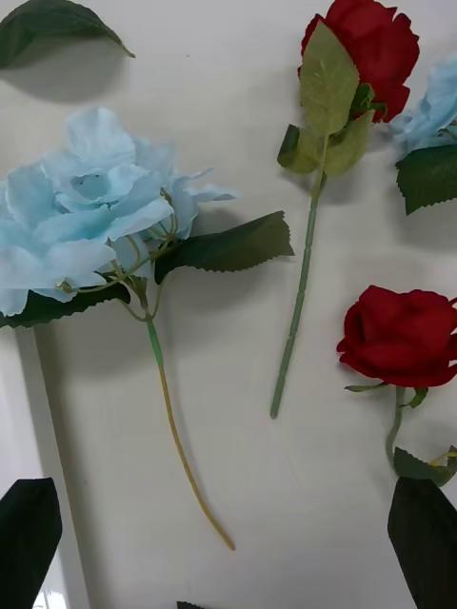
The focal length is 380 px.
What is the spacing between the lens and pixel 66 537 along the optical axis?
0.720ft

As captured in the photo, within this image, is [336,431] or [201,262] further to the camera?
[336,431]

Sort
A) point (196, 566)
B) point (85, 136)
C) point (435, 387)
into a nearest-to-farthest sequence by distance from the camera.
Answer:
1. point (85, 136)
2. point (196, 566)
3. point (435, 387)

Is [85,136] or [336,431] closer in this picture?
[85,136]

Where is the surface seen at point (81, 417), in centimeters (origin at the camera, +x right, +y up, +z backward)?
(-10.2, -7.9, -26.0)

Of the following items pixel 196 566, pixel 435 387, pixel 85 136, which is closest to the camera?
pixel 85 136

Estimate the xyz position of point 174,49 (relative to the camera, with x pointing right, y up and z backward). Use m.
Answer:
(-0.043, 0.212, -0.307)

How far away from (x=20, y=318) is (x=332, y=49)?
10.52 inches

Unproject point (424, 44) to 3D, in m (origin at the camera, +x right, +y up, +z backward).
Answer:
(0.182, 0.240, -0.340)

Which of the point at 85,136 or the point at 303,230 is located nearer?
the point at 85,136

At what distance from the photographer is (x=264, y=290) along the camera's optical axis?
290 mm

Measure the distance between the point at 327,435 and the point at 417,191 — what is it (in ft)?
0.63

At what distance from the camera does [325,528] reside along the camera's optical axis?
0.27 meters

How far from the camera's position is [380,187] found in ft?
1.03

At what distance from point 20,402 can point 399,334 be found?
0.24m

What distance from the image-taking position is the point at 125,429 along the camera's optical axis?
26.3 cm

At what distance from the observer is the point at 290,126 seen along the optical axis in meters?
0.28

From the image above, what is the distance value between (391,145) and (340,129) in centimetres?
7.9

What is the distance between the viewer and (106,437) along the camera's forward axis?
0.856 feet

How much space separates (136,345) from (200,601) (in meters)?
0.18

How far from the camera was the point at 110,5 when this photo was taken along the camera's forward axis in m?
0.30

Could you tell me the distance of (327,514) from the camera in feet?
0.90

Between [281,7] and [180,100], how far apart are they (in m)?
0.13
